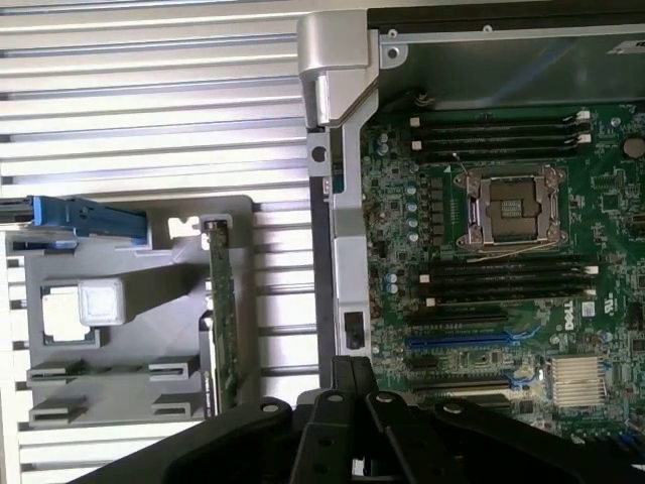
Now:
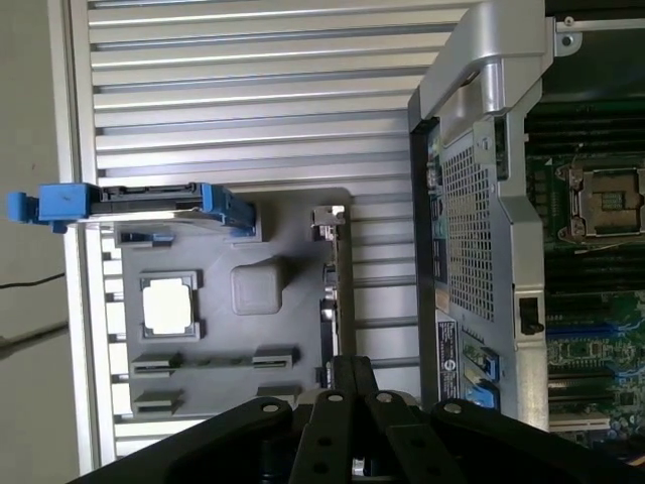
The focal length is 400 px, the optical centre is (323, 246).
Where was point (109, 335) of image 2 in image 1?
[14, 342]
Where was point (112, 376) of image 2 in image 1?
[17, 383]
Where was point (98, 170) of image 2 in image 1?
[3, 178]
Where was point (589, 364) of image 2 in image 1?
[488, 373]
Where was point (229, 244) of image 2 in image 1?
[131, 252]
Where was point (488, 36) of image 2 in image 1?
[315, 49]
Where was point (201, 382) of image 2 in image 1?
[104, 389]
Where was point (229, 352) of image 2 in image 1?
[132, 359]
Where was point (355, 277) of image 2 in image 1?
[258, 285]
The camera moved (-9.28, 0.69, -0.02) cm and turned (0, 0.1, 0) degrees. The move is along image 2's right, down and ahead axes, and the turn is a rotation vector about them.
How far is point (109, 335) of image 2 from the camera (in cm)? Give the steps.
Match in image 1: (14, 342)
Lens distortion: small
Without the rotation = (14, 342) rotated by (0, -0.1, 0) degrees = (13, 342)
Parallax in x = 13 − 109 = -96 px
Pixels from centre = 13 − 323 = -310 px
Depth = (focal length × move right − pixels from centre × move ahead) ÷ parallax = (400 × (-9.28) − (-310) × (-0.02)) ÷ (-96) = (-3712 − 6.2) ÷ (-96) = -3718.2 ÷ (-96) = 38.7 cm
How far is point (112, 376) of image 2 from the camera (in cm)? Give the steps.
Match in image 1: (17, 383)
Lens distortion: small
Without the rotation = (17, 383) rotated by (0, -0.1, 0) degrees = (16, 383)
Parallax in x = 16 − 112 = -96 px
Pixels from centre = 16 − 323 = -307 px
Depth = (focal length × move right − pixels from centre × move ahead) ÷ parallax = (400 × (-9.28) − (-307) × (-0.02)) ÷ (-96) = (-3712 − 6.14) ÷ (-96) = -3718.14 ÷ (-96) = 38.7 cm
